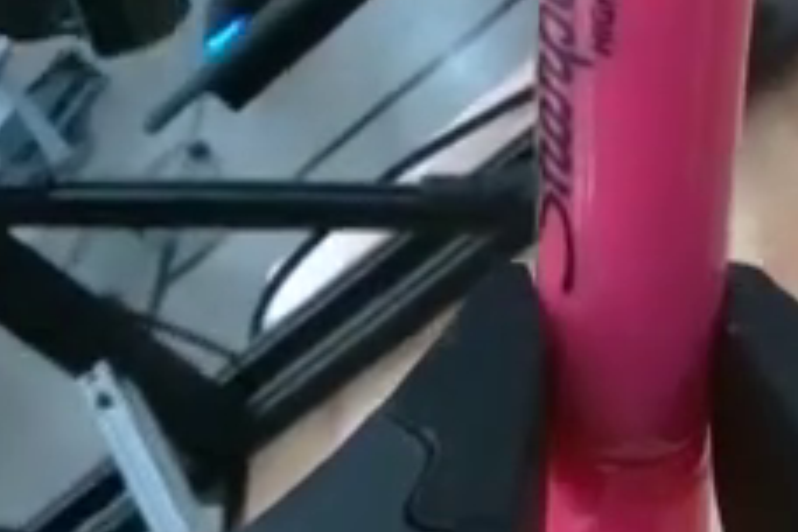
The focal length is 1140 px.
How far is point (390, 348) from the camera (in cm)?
63.5
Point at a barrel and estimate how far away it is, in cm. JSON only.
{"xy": [624, 393], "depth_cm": 9.2}
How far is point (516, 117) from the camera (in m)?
0.70
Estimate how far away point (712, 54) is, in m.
0.08
